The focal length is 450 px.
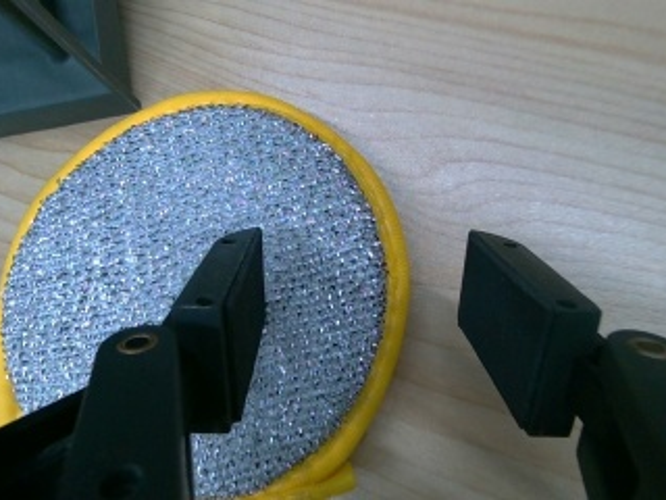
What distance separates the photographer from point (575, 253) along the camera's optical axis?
12.6 centimetres

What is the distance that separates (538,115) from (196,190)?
0.341 feet

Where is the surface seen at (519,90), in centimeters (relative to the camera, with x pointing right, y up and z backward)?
(5.7, 4.9, -13.9)

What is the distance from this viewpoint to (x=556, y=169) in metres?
0.132

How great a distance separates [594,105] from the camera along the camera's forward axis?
0.133m

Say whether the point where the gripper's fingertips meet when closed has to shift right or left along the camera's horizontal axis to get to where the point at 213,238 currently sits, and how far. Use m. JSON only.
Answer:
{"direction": "left", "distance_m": 0.041}

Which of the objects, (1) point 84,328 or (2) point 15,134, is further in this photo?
(2) point 15,134

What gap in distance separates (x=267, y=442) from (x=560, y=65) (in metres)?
0.136

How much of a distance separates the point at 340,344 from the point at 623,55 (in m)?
0.119

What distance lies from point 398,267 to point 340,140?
43 mm

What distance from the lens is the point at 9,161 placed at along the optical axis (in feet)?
0.569

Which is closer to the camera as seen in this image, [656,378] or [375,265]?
[656,378]

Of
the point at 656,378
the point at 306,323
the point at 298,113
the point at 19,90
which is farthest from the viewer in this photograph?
the point at 19,90

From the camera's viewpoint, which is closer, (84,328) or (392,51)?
(84,328)

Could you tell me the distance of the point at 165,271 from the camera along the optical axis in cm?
12.7

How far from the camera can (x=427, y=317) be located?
0.426ft

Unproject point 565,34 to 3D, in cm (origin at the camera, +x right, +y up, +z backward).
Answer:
(7.1, 6.6, -13.9)

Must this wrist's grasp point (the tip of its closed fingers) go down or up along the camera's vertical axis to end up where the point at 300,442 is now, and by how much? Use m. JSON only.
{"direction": "down", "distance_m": 0.040}

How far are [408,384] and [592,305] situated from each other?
0.066m

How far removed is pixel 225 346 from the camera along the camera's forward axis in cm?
7.1

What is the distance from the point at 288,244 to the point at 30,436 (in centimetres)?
7.4

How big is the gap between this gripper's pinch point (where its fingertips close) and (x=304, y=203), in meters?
0.028

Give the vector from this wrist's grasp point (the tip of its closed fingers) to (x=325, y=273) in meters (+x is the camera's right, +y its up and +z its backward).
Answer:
(-0.009, 0.000, -0.006)

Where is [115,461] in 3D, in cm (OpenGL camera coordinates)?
(-2.3, -2.2, -4.7)

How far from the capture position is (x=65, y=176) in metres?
0.143

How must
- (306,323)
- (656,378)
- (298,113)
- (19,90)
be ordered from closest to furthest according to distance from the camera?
(656,378), (306,323), (298,113), (19,90)

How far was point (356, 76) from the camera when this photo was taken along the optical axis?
0.494ft
